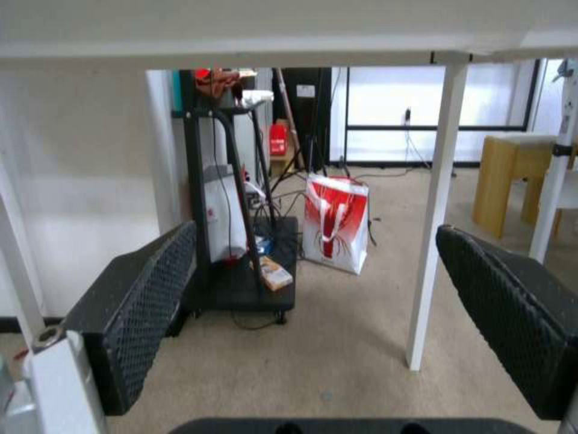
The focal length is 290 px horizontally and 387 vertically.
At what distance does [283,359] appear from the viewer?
0.955 meters

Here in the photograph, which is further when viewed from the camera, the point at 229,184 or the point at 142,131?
the point at 229,184

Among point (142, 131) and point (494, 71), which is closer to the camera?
point (142, 131)

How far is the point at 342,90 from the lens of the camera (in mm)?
2774

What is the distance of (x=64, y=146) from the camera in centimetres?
86.5

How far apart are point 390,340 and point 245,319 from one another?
1.724 feet

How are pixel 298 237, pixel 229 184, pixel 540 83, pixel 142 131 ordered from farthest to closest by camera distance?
1. pixel 540 83
2. pixel 298 237
3. pixel 229 184
4. pixel 142 131

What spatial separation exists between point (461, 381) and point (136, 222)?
1.065 metres

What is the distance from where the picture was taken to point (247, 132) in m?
1.667

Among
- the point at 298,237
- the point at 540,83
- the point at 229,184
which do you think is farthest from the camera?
the point at 540,83

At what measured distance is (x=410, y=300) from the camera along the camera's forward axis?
1.199 m

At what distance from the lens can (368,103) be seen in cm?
285.9

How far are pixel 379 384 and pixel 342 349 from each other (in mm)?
153

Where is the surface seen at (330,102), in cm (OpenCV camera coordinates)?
(37.0, -85.2, 278.9)

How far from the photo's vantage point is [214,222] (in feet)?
3.734

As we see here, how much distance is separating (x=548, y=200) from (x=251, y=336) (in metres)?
1.238

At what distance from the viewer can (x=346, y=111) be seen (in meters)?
2.587

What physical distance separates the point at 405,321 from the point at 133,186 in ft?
3.290

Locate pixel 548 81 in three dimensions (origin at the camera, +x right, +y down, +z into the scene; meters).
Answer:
(2.144, -0.891, 2.438)

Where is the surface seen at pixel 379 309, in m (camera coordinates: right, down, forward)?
(0.346, 0.260, 1.160)

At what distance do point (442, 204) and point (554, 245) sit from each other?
1.350 m

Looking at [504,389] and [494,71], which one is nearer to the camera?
[504,389]

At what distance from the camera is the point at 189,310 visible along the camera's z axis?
1.085 m
